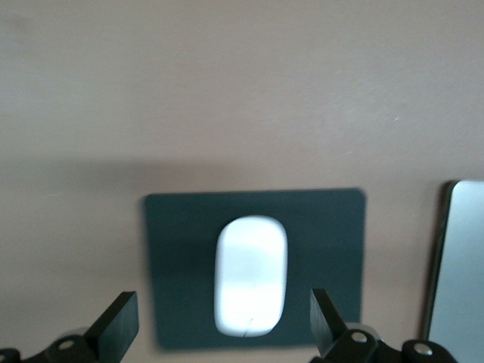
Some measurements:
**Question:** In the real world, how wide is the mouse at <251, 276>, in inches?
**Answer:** 2.7 in

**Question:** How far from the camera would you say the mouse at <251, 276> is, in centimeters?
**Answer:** 27.1 cm

